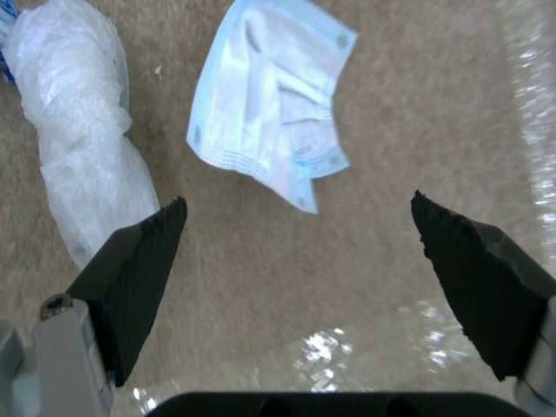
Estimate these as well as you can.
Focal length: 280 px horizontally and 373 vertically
**Report the depth value at pixel (426, 165).**
19.9 centimeters

**Is the crumpled white plastic wad located at (81, 134) nearer the camera than pixel (242, 236), or is it the reverse?**
the crumpled white plastic wad located at (81, 134)

**What distance is pixel (322, 98) from the camera at?**
19.5 centimeters

